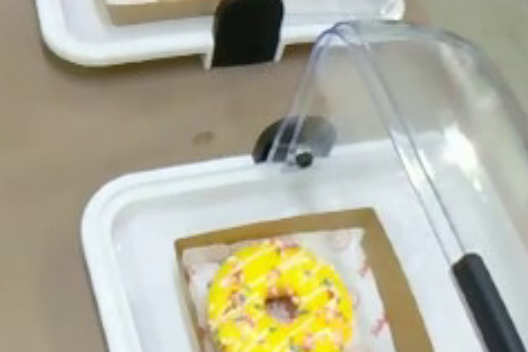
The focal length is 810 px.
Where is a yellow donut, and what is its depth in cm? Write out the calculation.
Position in the image: (279, 301)
Edges: (208, 311), (350, 311)
Span in pixels = 350 − 208 = 142 px
Physical span ≈ 9.0 cm
Depth = focal length × physical span ÷ span in pixels = 810 × 9.0 ÷ 142 = 51.3 cm
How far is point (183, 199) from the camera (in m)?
0.535
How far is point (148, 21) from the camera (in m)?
0.602
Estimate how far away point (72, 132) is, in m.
0.562
